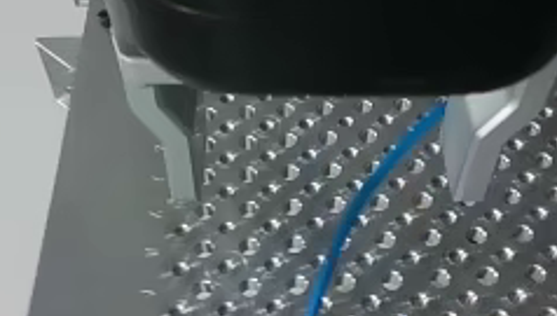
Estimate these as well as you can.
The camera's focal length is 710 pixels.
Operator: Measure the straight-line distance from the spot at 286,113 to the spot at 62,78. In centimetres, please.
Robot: Roughly 14.0cm.
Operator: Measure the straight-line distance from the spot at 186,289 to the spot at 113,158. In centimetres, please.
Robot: Roughly 8.2cm.
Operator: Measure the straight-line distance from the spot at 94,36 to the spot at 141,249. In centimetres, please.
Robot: Roughly 14.7cm.
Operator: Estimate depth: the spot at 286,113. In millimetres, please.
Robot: Roughly 366mm.
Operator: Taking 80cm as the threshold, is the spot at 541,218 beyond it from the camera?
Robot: No.
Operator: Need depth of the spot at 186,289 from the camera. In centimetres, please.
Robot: Roughly 30.1cm.
